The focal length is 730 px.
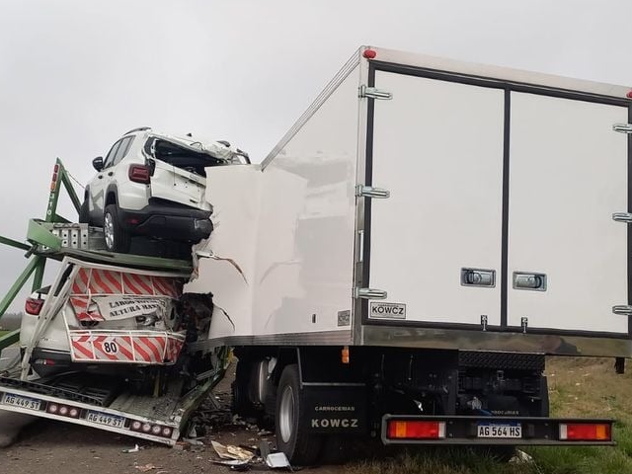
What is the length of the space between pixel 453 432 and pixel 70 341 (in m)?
4.94

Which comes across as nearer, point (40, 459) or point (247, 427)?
point (40, 459)

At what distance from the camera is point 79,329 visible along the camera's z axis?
346 inches

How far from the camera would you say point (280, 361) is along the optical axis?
8.11m

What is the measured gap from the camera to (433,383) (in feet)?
19.8

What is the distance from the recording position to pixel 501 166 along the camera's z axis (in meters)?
5.94

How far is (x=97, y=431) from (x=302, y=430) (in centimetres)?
375

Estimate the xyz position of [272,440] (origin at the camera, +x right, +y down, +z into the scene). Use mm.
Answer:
(-548, 2546, 9097)

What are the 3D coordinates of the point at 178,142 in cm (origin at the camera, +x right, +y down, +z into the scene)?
(-197, -135, 1056)

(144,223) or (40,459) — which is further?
(144,223)

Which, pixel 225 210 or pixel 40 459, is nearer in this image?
pixel 40 459

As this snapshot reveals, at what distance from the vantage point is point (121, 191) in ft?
32.9

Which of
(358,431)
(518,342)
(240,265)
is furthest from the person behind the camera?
(240,265)

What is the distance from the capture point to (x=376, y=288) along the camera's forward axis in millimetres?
5548

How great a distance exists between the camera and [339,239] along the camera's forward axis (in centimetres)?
607

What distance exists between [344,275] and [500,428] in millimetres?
1728

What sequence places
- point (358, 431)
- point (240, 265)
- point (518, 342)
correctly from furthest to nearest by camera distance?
point (240, 265) → point (358, 431) → point (518, 342)

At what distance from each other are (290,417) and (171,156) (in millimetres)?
4767

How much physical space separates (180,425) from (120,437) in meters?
1.18

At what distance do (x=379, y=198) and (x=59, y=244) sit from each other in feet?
18.4

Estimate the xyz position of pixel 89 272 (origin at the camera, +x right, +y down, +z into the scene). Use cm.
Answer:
(-278, 43, 906)

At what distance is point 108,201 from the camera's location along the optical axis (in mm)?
10532

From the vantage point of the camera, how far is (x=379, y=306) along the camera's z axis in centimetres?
555
